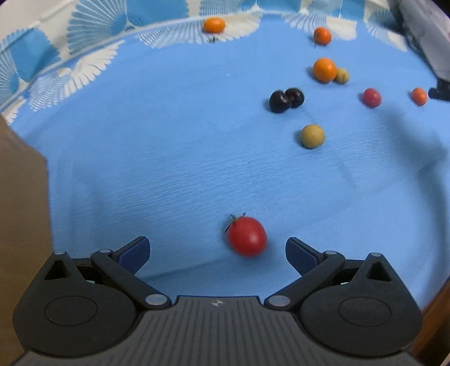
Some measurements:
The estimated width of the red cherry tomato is 37 millimeters.
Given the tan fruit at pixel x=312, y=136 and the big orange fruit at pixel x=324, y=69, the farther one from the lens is the big orange fruit.
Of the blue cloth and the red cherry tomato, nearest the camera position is the red cherry tomato.
